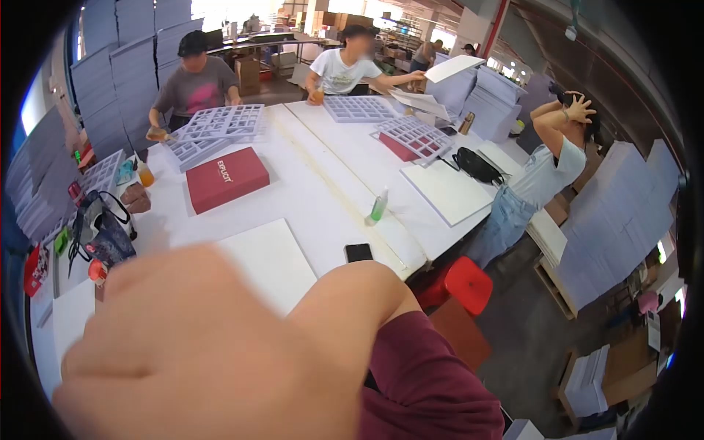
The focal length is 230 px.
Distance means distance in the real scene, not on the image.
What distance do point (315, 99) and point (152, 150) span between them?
3.456 feet

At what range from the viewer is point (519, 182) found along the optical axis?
806mm

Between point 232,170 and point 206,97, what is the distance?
2.867 feet

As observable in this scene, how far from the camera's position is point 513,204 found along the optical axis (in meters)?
0.825

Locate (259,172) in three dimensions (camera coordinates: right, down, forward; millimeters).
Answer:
(-335, -204, 785)

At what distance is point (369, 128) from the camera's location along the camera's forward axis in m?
1.194

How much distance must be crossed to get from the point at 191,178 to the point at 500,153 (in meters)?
1.962

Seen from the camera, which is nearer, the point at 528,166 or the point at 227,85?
the point at 528,166

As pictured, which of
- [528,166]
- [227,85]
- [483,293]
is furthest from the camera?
[227,85]

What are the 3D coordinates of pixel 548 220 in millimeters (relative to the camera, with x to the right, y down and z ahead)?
(1686, -47, 1354)

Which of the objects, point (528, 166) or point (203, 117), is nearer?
point (528, 166)

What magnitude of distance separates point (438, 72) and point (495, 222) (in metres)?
0.964

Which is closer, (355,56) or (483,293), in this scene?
(483,293)

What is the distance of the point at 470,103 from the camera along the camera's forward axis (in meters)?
1.555

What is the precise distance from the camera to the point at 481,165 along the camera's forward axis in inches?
44.74

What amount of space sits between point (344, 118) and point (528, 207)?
1.087m

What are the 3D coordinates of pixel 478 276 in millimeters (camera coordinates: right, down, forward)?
(658, 256, 998)

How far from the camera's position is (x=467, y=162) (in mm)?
1117

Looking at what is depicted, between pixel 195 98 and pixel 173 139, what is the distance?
41.1cm

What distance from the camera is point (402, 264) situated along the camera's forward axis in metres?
0.673

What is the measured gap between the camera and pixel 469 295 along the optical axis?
3.154 ft

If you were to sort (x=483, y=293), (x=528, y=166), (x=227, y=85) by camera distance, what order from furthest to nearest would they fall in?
1. (x=227, y=85)
2. (x=483, y=293)
3. (x=528, y=166)

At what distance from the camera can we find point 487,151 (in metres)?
1.349
